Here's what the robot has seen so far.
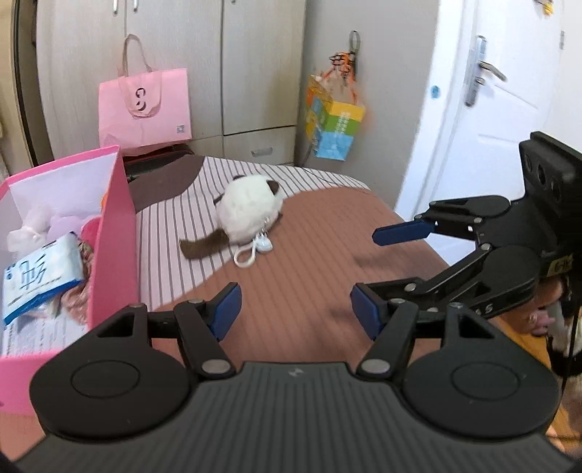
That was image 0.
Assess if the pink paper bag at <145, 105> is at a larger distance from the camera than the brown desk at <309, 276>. Yes.
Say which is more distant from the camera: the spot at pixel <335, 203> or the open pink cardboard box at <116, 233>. The spot at pixel <335, 203>.
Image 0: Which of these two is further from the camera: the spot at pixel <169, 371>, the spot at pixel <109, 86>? The spot at pixel <109, 86>.
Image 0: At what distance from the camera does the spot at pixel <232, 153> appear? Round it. 111 cm.
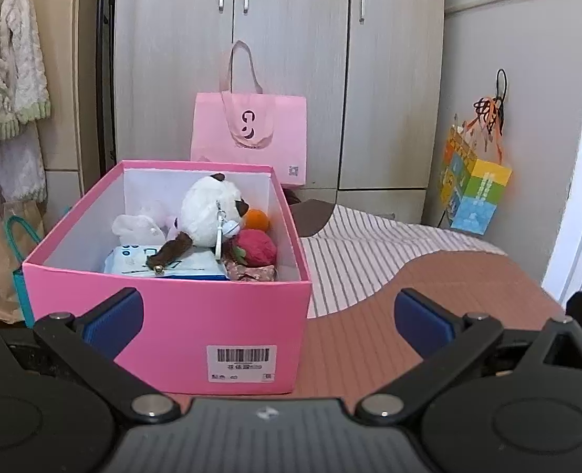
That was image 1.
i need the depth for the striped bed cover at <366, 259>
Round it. 53 cm.
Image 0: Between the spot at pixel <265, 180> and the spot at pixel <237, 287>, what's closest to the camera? The spot at pixel <237, 287>.
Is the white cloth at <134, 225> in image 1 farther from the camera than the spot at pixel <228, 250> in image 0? Yes.
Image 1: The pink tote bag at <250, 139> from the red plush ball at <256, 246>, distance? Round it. 68 cm.
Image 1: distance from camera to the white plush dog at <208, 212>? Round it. 40 cm.
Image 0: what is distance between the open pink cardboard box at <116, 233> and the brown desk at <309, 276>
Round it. 20 cm.
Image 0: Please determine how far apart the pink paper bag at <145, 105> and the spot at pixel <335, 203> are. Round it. 70 cm.
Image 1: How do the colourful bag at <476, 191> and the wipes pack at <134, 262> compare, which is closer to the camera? The wipes pack.
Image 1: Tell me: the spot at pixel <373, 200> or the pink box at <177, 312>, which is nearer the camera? The pink box at <177, 312>.
